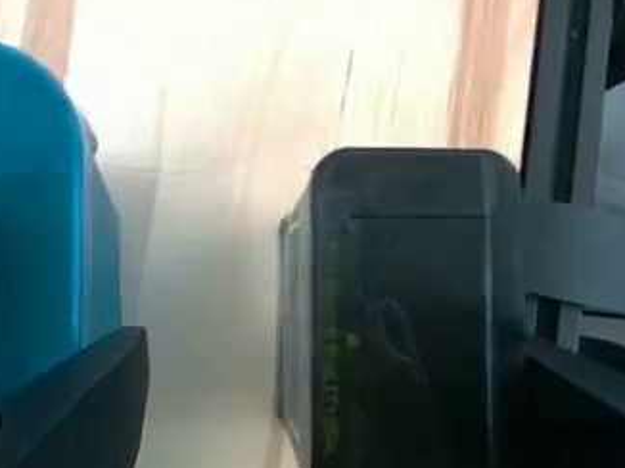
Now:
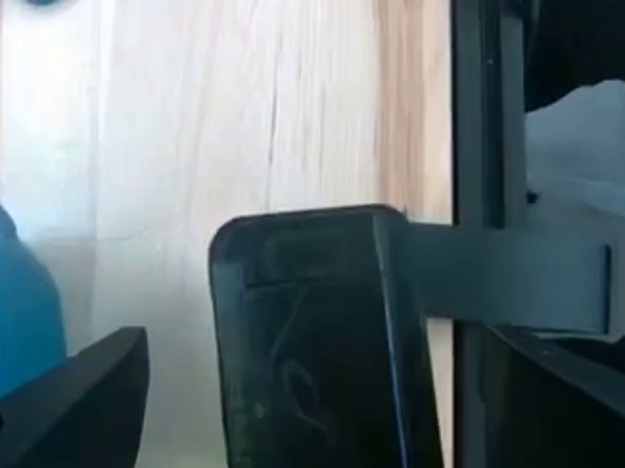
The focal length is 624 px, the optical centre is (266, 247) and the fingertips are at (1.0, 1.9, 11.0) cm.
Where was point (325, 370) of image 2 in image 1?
[418, 310]
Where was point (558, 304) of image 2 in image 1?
[617, 285]
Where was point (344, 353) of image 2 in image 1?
[439, 296]
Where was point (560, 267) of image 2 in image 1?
[624, 249]
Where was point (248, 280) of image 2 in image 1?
[352, 210]
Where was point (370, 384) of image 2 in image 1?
[462, 330]
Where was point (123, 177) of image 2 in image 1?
[191, 112]
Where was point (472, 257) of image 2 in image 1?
[538, 228]
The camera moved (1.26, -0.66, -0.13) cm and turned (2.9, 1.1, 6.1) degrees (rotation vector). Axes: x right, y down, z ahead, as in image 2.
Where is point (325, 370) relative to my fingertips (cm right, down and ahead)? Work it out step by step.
In image 1: (418, 310)
Lens distortion: small
Corrected for the turn = (418, 310) rotated by (-2.9, -1.1, -6.1) degrees = (414, 326)
Parallax in x = 414 - 325 = 89 px
Pixels from centre = 414 - 266 = 148 px
Depth = (focal length · move right - pixels from centre · move ahead) / parallax = (624 · 1.26 - 148 · (-0.13)) / 89 = (786.24 - (-19.24)) / 89 = 805.48 / 89 = 9.1 cm
Right of the camera = (x - centre x) · depth / focal length = (325 - 266) · 9.1 / 624 = 0.9 cm
Down from the camera = (y - centre y) · depth / focal length = (370 - 247) · 9.1 / 624 = 1.8 cm
Offset = (right, down, depth) - fingertips = (0.9, 1.8, 9.1) - (1.0, 1.9, 11.0) = (-0.1, -0.1, -1.9) cm
Would closing now pinch that exact spot? yes
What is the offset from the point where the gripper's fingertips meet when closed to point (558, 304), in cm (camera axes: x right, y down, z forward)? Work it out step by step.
In image 1: (617, 285)
Lens distortion: small
Corrected for the turn = (617, 285) rotated by (-2.9, -1.1, -6.1) degrees = (606, 280)
Parallax in x = 606 - 558 = 48 px
Pixels from centre = 606 - 266 = 340 px
Depth = (focal length · move right - pixels from centre · move ahead) / parallax = (624 · 1.26 - 340 · (-0.13)) / 48 = (786.24 - (-44.2)) / 48 = 830.44 / 48 = 17.3 cm
Right of the camera = (x - centre x) · depth / focal length = (558 - 266) · 17.3 / 624 = 8.1 cm
Down from the camera = (y - centre y) · depth / focal length = (304 - 247) · 17.3 / 624 = 1.6 cm
Offset = (right, down, depth) - fingertips = (8.1, 1.6, 17.3) - (1.0, 1.9, 11.0) = (7.1, -0.3, 6.3) cm
Would closing now pinch that exact spot? no
